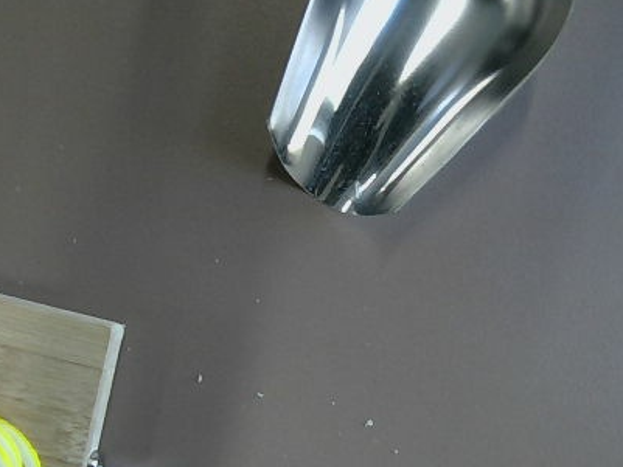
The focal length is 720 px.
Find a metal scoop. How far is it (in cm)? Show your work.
Pixel: (424, 27)
Endpoints: (305, 18), (511, 91)
Apparent size = √((511 − 305)² + (91 − 18)²) = 219 px
Actual size ≈ 8.9 cm
Depth = focal length × actual size / apparent size = 720 × 8.9 / 219 = 29.3 cm
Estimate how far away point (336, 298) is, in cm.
33.0
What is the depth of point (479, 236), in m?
0.325
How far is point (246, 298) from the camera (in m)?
0.333
